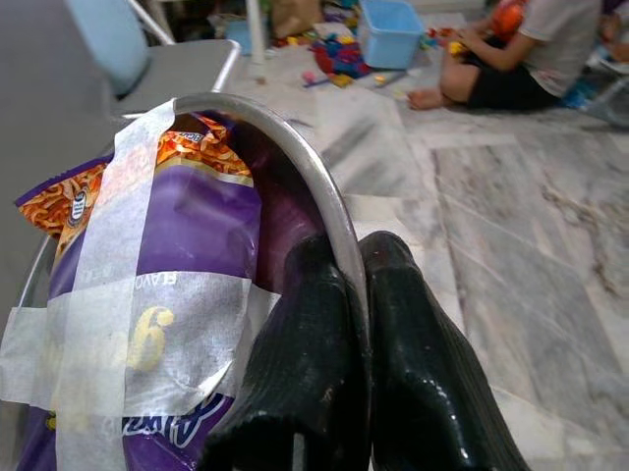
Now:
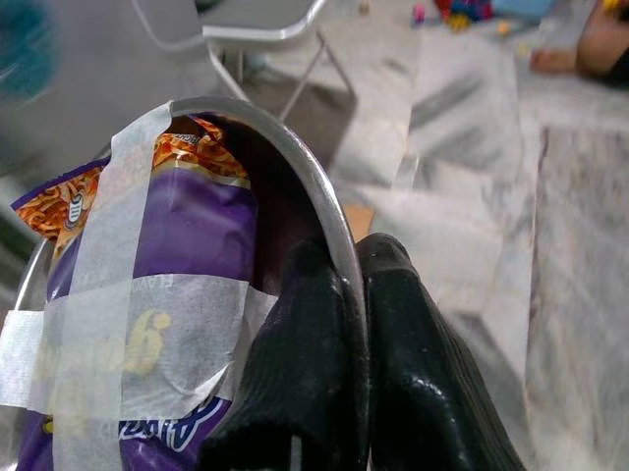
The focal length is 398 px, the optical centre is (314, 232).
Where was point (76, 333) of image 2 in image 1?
moved
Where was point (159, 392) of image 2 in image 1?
moved
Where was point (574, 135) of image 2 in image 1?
[456, 153]
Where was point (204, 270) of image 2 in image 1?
moved
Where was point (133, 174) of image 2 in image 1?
moved
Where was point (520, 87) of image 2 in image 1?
[405, 123]
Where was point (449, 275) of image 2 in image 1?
hidden
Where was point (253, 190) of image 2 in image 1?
moved
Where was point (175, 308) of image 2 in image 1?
moved
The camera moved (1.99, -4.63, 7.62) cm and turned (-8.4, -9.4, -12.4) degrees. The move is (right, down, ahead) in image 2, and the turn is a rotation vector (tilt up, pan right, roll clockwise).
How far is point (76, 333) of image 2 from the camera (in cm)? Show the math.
Same point in image 1: it moved, so can't triangulate
Depth by eye: about 11.4 cm
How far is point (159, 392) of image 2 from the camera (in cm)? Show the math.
Same point in image 1: it moved, so can't triangulate
Depth by eye: about 9.4 cm
